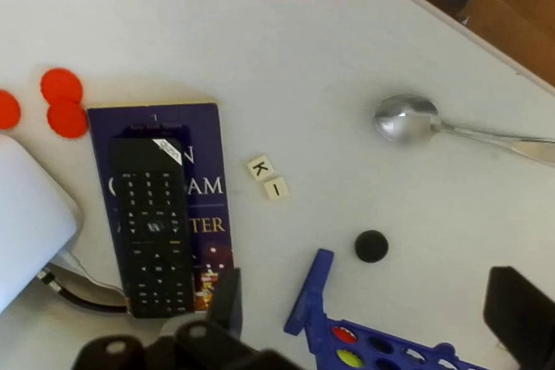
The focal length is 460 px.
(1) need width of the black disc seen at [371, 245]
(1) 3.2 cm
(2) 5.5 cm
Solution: 1
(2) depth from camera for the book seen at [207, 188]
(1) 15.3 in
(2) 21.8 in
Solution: 1
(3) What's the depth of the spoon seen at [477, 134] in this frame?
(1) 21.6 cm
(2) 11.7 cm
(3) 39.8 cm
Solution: 3
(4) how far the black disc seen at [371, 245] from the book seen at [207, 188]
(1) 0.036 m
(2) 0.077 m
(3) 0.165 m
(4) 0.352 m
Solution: 3
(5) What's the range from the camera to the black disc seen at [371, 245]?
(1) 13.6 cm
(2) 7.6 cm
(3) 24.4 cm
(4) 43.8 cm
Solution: 4
